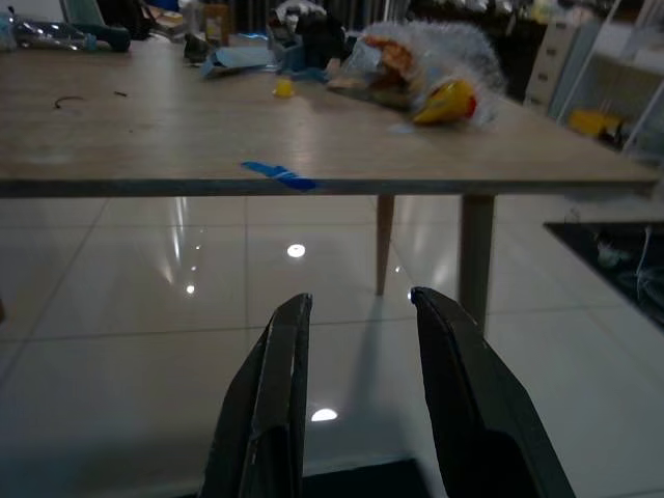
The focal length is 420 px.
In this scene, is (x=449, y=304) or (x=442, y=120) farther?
(x=442, y=120)

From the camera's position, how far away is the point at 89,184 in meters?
0.32

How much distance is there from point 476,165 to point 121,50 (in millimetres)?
688

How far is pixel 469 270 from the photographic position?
1.824 feet

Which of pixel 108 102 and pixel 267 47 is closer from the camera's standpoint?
pixel 108 102

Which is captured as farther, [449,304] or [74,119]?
[74,119]

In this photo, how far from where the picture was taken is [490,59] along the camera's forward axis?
51.4 cm

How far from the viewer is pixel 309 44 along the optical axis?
0.68 m

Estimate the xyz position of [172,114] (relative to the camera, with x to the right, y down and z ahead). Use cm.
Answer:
(-17.7, -14.5, 47.1)

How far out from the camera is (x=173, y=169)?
1.130ft

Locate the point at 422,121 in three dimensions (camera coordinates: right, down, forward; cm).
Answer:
(10.4, -14.0, 48.3)

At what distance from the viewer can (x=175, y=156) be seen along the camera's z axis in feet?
1.22

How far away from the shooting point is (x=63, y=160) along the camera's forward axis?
1.143ft

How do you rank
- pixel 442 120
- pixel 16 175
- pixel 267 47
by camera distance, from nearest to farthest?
pixel 16 175 < pixel 442 120 < pixel 267 47

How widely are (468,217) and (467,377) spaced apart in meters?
0.49

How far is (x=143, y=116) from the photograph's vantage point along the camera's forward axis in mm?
456

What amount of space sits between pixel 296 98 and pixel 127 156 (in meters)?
0.25

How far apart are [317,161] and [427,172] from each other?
9.9cm

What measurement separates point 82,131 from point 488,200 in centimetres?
45.3

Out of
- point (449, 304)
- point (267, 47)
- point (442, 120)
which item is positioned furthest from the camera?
point (267, 47)

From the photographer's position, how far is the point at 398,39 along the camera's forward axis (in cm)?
55.3

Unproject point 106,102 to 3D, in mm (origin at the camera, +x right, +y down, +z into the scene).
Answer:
(-262, -166, 490)

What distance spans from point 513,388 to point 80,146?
41.2cm
